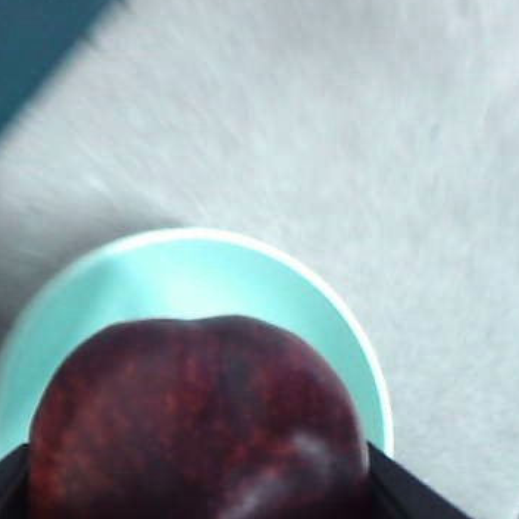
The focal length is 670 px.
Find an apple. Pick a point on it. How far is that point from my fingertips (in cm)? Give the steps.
Where the fingertips would meet: at (200, 458), depth ≈ 12.3 cm
Apple: at (199, 491), depth ≈ 9.4 cm
Forward = object depth - fingertip depth = 9.4 - 12.3 = -2.9 cm
Right of the fingertips ≈ 0.0 cm
Down from the fingertips ≈ -0.2 cm
Total distance = √(forward² + right² + down²) = √((-2.9)² + 0.0² + (-0.2)²) = 2.9 cm
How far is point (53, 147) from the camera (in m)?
0.269
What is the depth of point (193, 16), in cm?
29.6
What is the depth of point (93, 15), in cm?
28.2
